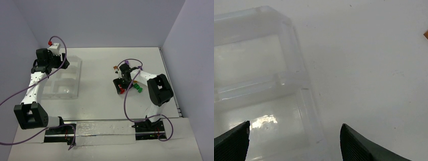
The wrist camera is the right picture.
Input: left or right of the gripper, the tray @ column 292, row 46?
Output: left
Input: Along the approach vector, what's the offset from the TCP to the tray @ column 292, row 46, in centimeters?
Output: approx. 21.9cm
